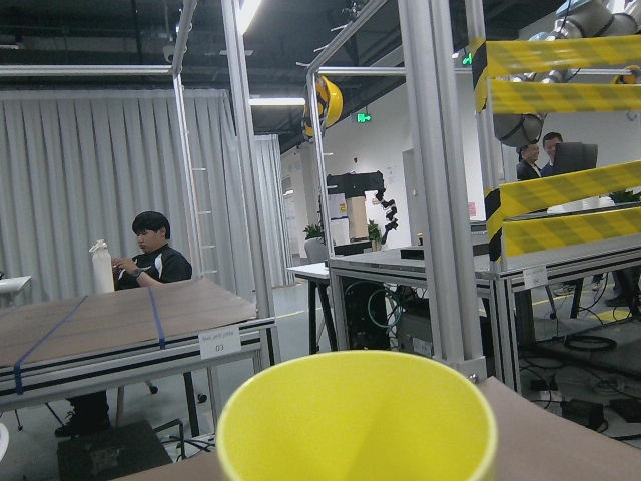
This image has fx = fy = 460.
Between the spot at <602, 365> and the spot at <492, 423>, the one closer to the camera is the spot at <492, 423>.
Comparing the spot at <434, 231> and the spot at <103, 367>, the smaller distance from the camera belongs to the spot at <434, 231>.
The distance from the camera to the spot at <454, 358> is 40.3 cm.
